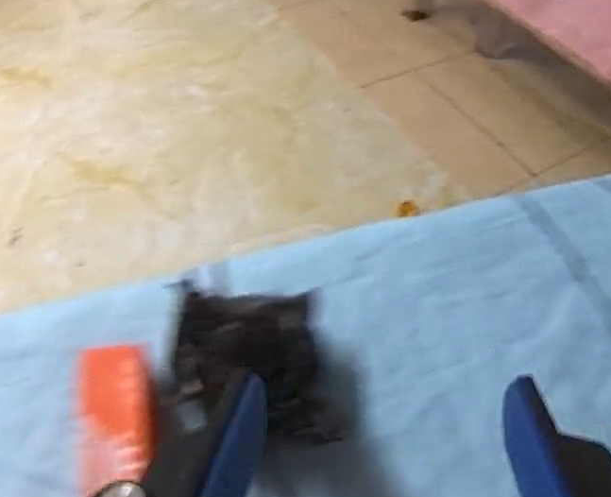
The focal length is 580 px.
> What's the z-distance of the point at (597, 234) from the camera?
26.8 cm
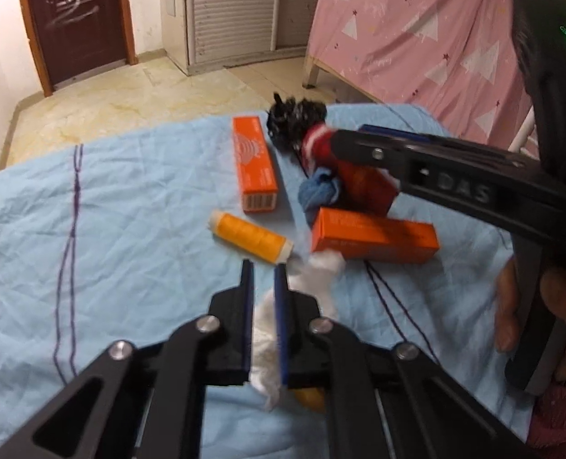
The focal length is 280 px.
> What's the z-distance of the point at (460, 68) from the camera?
98.5 cm
